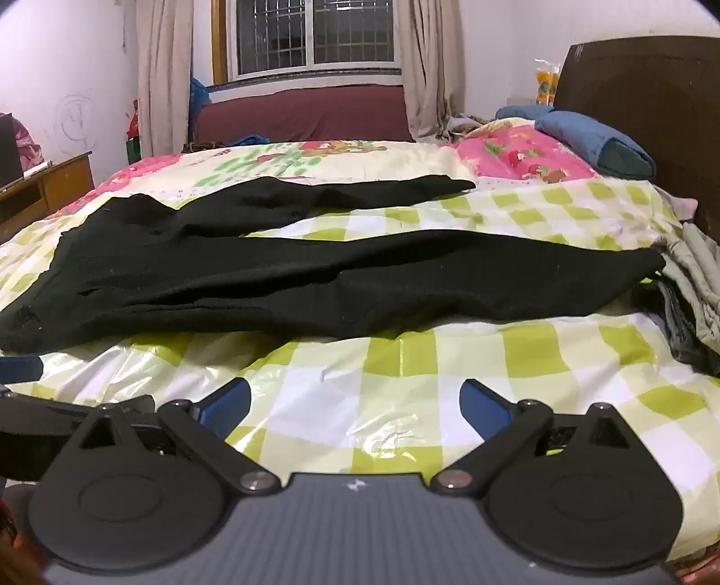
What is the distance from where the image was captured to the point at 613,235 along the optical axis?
1.438 feet

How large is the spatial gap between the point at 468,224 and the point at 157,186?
0.84 metres

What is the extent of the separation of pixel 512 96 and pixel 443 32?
66.1 cm

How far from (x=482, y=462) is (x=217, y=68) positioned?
9.377ft

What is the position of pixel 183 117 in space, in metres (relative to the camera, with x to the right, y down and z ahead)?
(-1.276, -1.382, 1.965)

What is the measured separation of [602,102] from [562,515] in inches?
50.52

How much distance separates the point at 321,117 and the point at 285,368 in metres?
2.13

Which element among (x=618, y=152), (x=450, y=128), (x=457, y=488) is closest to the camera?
(x=457, y=488)

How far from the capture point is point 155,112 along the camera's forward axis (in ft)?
6.20

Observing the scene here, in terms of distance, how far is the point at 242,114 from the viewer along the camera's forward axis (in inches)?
78.87

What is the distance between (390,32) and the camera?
6.062 ft

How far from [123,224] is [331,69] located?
2.09 metres

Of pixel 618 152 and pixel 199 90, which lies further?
pixel 199 90

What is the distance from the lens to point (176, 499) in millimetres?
45

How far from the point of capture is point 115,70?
1.58 meters

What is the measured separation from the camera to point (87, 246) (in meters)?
0.46

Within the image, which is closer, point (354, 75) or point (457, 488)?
point (457, 488)

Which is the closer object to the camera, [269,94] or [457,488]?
[457,488]

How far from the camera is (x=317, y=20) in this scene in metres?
1.82

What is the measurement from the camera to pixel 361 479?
5.7 cm

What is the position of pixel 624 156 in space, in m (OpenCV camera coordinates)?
(0.635, -0.348, 0.538)

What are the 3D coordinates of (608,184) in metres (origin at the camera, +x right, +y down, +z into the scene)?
(0.570, -0.269, 0.559)

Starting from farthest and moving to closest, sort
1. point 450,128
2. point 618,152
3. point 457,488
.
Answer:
1. point 450,128
2. point 618,152
3. point 457,488
